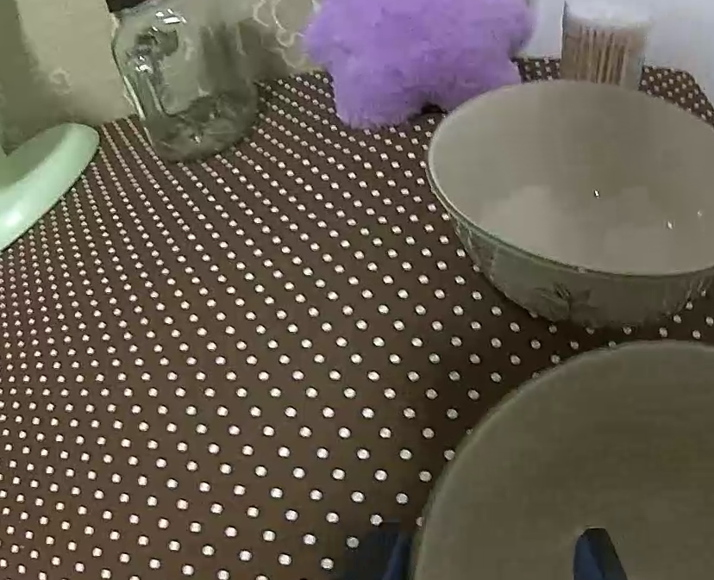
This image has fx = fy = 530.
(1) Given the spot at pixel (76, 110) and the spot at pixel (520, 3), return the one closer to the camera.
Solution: the spot at pixel (520, 3)
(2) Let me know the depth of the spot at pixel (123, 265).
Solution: ~12.0 in
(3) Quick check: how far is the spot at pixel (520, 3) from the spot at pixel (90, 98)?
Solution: ~15.9 in
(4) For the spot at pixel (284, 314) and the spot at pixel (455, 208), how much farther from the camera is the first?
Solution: ~3.2 in
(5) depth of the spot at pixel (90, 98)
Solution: ~18.2 in
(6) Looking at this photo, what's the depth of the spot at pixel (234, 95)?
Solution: ~13.5 in
